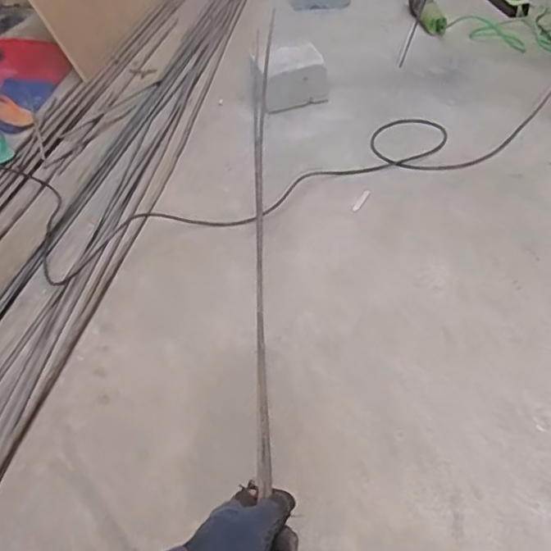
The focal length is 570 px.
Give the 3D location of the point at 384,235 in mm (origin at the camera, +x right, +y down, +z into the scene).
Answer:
(194, -71, 1023)

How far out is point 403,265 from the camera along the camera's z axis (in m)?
0.95

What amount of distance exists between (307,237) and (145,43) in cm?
138.6

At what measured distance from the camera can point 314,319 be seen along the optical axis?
2.881 ft

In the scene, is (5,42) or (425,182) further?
(5,42)

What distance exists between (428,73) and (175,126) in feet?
2.27

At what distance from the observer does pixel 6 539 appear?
2.240 ft

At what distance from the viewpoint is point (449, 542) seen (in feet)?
2.00

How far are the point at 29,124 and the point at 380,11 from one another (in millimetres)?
1293

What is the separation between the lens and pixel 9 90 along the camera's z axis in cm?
174.6

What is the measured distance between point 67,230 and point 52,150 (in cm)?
41.1

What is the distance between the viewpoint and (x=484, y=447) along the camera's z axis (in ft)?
2.26

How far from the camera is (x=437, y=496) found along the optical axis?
0.65 m

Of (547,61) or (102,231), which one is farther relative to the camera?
(547,61)

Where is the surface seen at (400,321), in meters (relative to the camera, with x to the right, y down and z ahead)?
(0.188, 0.070, 0.862)

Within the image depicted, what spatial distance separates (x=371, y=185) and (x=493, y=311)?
0.40 metres

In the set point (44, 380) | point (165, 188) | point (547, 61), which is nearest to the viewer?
point (44, 380)

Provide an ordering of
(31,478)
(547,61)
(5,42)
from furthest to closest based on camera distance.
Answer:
(5,42) → (547,61) → (31,478)

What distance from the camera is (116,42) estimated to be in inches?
80.21

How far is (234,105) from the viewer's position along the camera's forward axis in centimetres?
155.6

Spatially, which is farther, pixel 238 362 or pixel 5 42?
pixel 5 42

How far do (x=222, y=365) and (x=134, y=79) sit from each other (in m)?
1.26

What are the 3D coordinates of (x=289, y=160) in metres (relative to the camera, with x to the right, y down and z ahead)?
(0.031, -0.246, 1.223)
